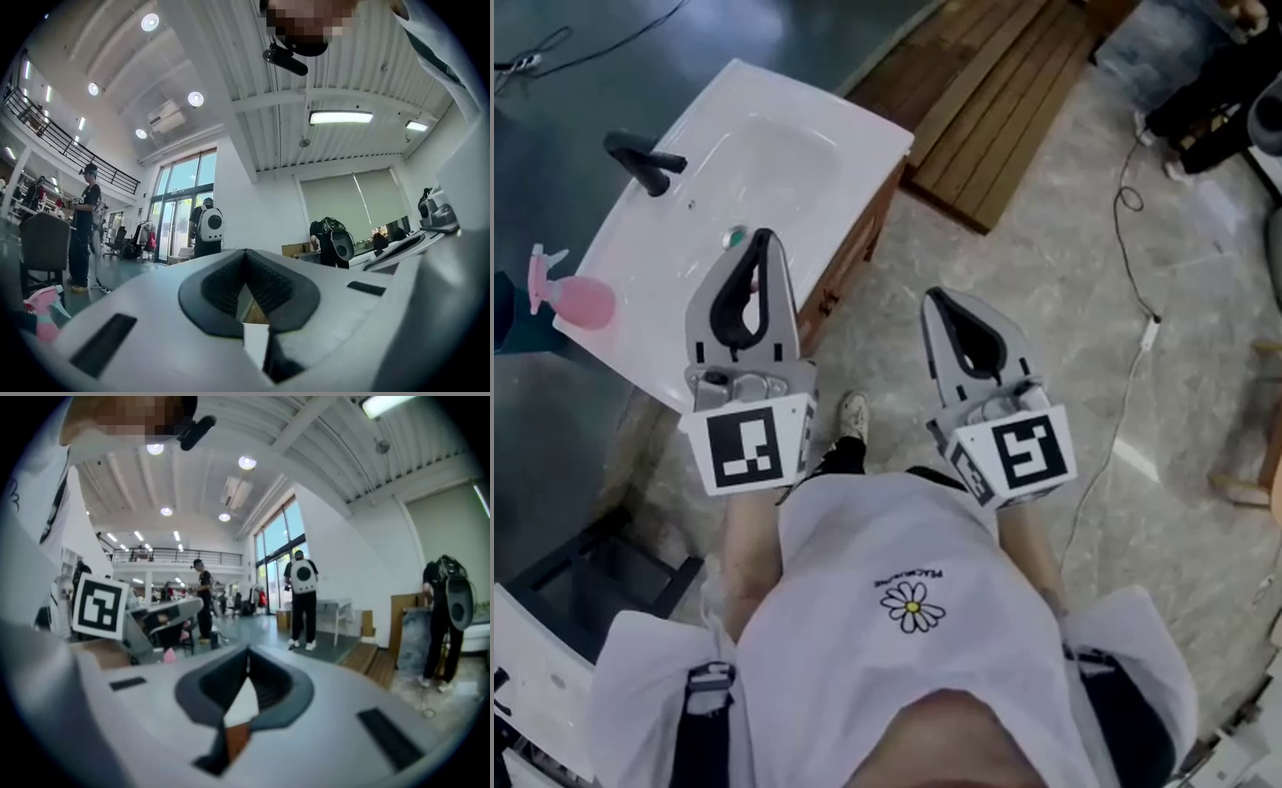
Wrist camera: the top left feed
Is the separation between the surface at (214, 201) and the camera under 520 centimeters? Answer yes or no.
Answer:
Yes
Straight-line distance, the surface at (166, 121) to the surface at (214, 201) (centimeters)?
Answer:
395.8 centimeters
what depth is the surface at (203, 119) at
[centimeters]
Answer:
427.6 centimeters
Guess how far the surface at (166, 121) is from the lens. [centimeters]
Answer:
369.6 centimeters
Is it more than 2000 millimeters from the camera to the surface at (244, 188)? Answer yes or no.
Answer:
Yes
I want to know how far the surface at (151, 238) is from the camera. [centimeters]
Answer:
329.7 centimeters
